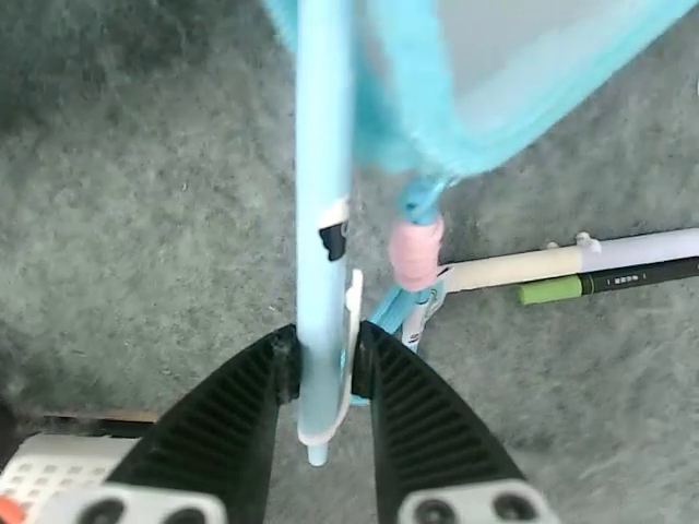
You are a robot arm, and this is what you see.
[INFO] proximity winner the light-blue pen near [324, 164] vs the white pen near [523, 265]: The light-blue pen.
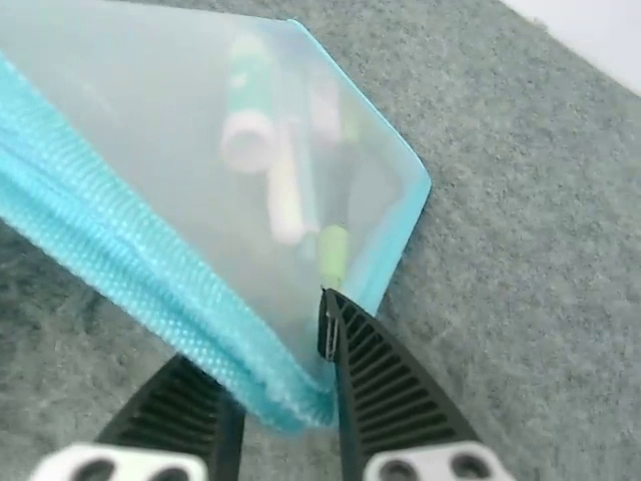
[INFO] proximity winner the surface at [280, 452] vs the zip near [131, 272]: The zip near [131, 272].
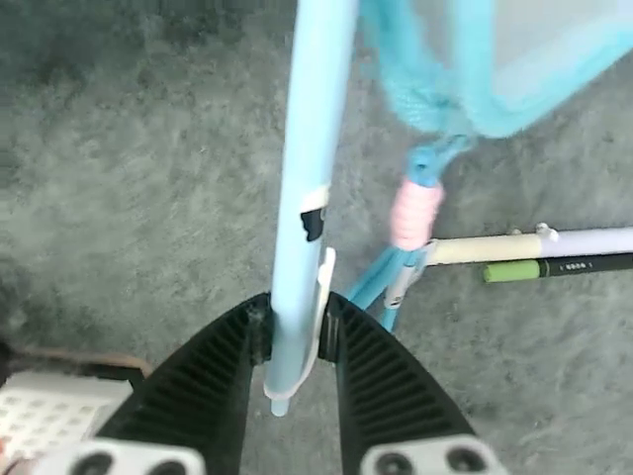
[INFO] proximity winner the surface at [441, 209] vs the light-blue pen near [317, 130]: The light-blue pen near [317, 130].
